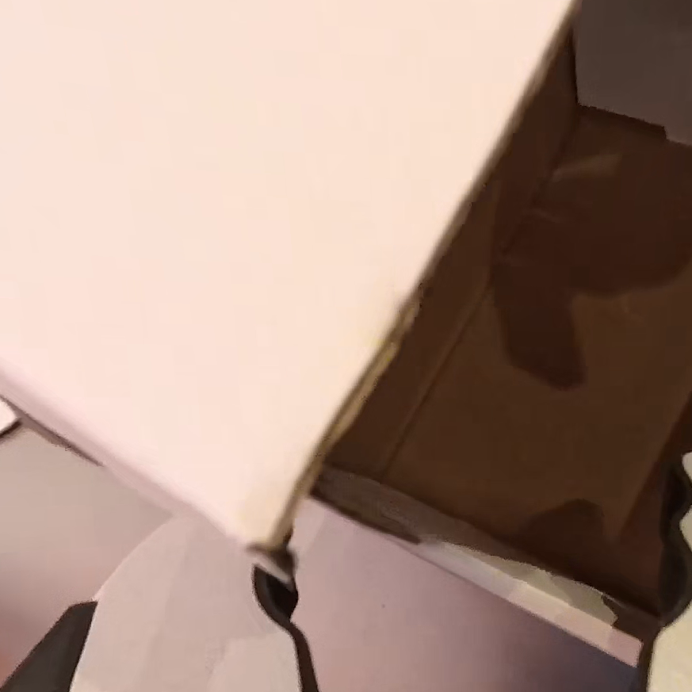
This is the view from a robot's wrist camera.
Which one is closer up, pixel (453, 595) or pixel (108, 82)?
pixel (108, 82)
Say the depth of pixel (351, 186). [inches]
about 2.2 inches
Do you think pixel (47, 507) or pixel (621, 91) is closer to the camera?
pixel (621, 91)
How far away does pixel (591, 269) sit from the point where this was shot? [inches]
about 7.7 inches
Between pixel (621, 91) and pixel (412, 478), what's the distance? [inches]
about 5.2 inches
Give me the depth of pixel (412, 478). [inches]
about 7.6 inches
Q: distance between pixel (351, 186) and pixel (108, 82)? [inches]
about 0.9 inches
